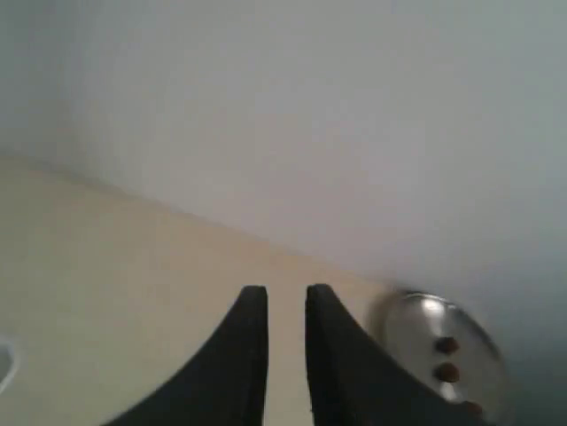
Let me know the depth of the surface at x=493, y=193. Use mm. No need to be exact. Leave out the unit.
510
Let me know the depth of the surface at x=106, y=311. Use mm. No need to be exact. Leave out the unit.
514
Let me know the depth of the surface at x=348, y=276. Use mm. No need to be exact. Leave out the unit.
680
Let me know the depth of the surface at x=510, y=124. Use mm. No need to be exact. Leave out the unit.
444
